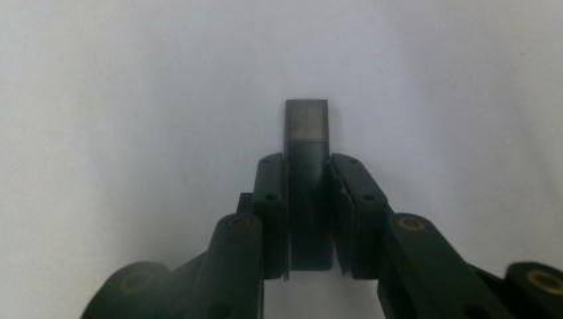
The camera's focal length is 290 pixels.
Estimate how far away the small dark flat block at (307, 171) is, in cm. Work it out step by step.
Physical size ≈ 5.2 cm
Edge pixels: (305, 99), (310, 269)
Apparent size = √((310 − 305)² + (269 − 99)²) = 170 px
Distance = focal length × physical size / apparent size = 290 × 5.2 / 170 = 8.9 cm
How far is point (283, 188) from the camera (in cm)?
7.6
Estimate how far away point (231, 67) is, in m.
0.118
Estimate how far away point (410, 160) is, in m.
0.112
